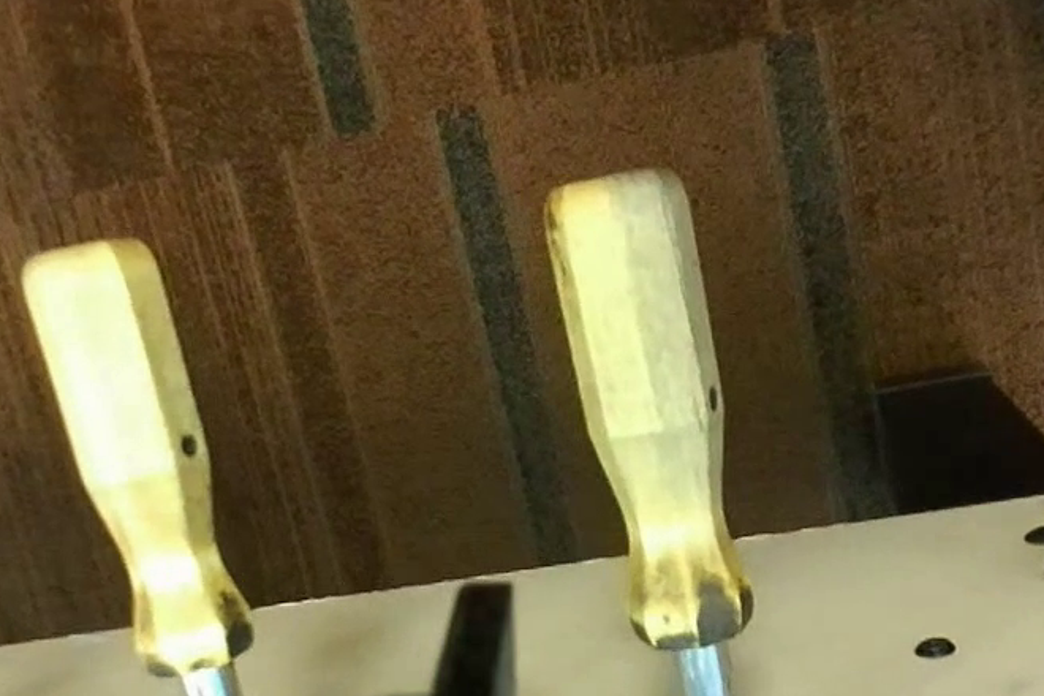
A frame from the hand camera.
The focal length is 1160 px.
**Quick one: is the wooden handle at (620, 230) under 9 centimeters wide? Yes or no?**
Yes.

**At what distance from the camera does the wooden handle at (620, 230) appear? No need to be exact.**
~0.28 meters.

